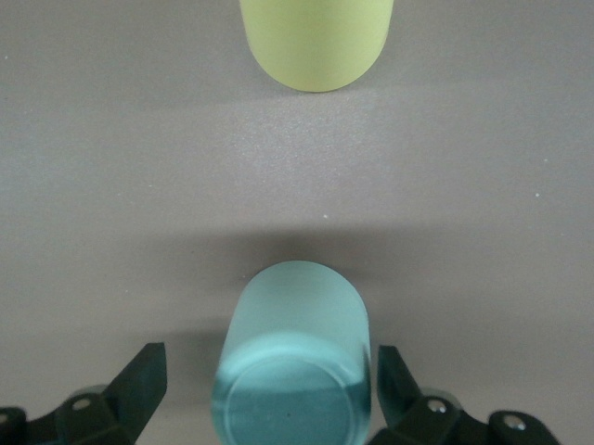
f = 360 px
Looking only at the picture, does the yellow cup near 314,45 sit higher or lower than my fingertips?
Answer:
Higher.
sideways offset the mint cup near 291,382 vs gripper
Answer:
Right 8 mm.
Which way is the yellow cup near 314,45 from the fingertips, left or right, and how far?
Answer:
Right 17 mm.
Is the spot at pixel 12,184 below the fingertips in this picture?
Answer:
No.
